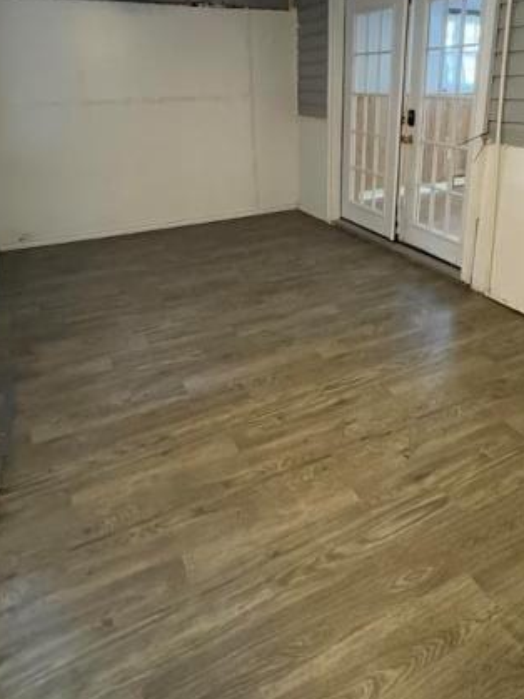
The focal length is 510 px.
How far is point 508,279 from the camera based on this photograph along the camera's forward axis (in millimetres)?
3147

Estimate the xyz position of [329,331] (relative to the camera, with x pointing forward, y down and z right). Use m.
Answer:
(3.09, -0.14, 0.42)

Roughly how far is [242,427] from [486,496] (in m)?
1.03

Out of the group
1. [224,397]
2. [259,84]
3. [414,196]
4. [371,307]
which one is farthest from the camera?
[259,84]

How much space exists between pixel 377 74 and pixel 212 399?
3.10 meters

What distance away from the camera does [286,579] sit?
1757 mm

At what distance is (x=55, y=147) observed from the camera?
4491mm

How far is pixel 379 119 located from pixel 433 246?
1.20 metres

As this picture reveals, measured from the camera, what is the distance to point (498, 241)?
123 inches

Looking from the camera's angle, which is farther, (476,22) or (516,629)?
(476,22)

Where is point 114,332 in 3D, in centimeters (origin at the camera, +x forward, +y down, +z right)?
(323, -14, -88)

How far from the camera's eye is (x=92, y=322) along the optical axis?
3.36 metres

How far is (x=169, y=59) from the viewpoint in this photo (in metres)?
4.49

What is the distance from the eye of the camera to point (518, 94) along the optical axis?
8.77 feet

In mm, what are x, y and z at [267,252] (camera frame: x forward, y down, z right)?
(4350, -866, 61)

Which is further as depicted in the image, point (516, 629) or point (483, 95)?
point (483, 95)

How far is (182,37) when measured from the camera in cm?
445

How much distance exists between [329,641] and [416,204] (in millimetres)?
3257

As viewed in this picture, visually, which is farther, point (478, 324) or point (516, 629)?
point (478, 324)

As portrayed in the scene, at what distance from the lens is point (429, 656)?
1.53 meters

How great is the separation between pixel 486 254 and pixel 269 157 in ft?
9.34

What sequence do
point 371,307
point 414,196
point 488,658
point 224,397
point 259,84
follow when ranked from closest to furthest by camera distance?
point 488,658, point 224,397, point 371,307, point 414,196, point 259,84

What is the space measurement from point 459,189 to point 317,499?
8.20 feet
